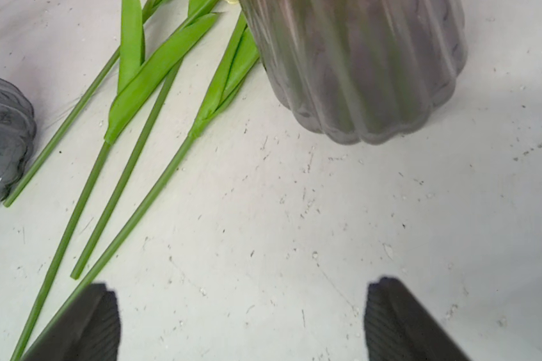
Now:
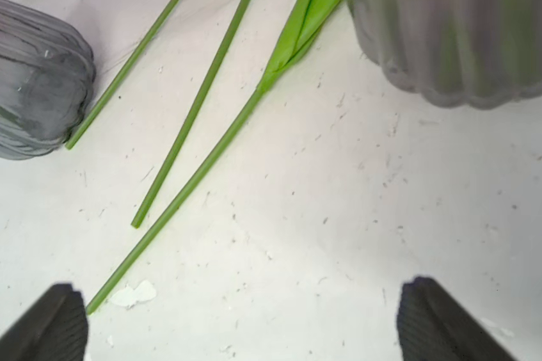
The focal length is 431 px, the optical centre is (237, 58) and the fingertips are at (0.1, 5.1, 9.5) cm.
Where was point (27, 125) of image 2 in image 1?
out of view
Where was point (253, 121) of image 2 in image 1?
[186, 166]
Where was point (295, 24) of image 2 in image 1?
[221, 76]
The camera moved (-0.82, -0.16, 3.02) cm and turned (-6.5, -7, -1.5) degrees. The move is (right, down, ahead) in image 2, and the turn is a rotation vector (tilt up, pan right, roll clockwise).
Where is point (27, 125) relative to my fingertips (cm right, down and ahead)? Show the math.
Match in image 1: out of view, so can't triangulate
Estimated depth ≈ 29.0 cm
Right of the camera ≈ -14.1 cm
Down from the camera ≈ 4.2 cm
Offset = (right, down, depth) − fingertips = (-14.1, 4.2, 29.0) − (0.1, 5.1, 9.5) = (-14.2, -0.9, 19.5) cm
Would closing now pinch that exact spot? no
